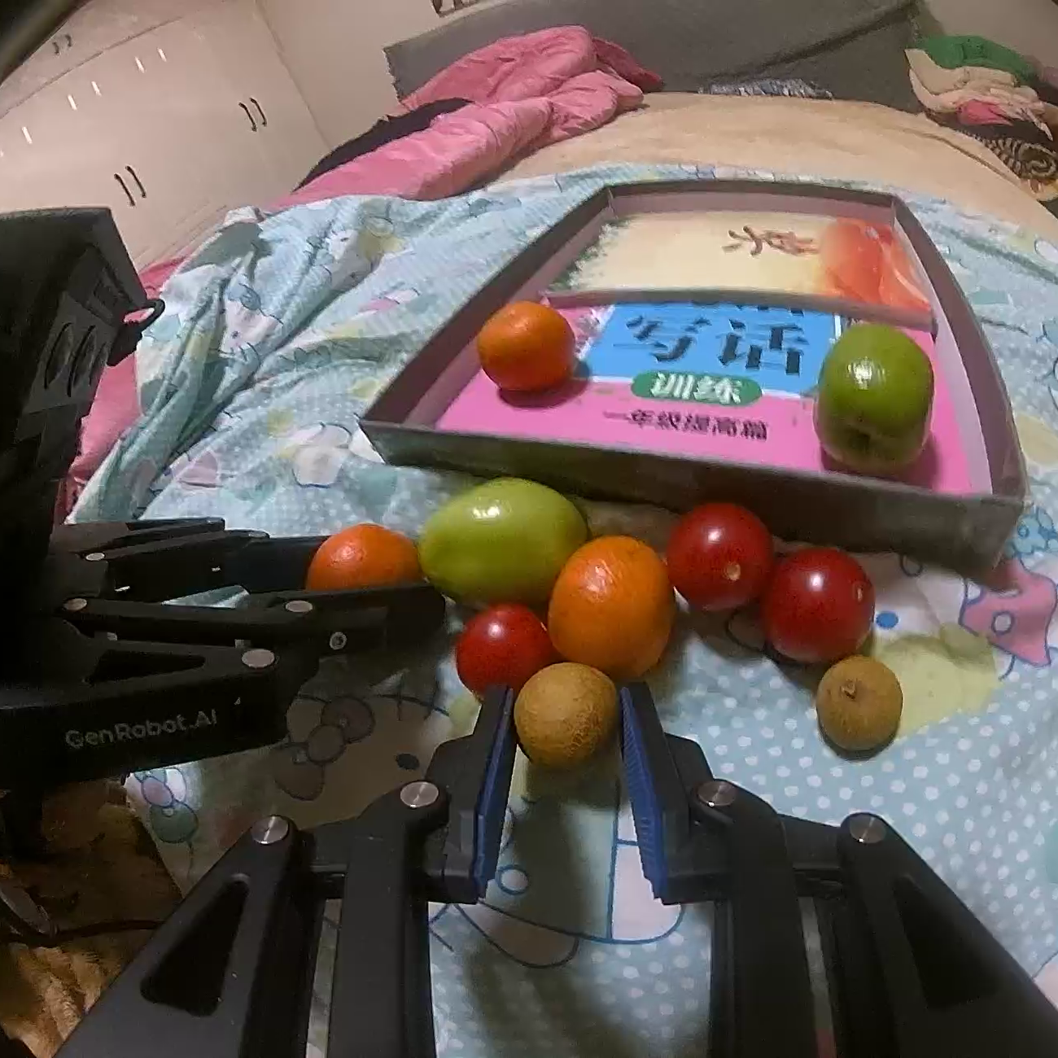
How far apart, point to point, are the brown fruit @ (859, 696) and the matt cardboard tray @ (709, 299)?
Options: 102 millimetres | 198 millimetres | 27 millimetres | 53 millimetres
198 millimetres

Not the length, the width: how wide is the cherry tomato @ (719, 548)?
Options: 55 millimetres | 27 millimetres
27 millimetres

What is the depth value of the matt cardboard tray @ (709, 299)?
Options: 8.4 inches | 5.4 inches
8.4 inches

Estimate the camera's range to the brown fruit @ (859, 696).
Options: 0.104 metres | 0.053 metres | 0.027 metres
0.104 metres

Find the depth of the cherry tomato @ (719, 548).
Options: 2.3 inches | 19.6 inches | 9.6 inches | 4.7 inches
4.7 inches

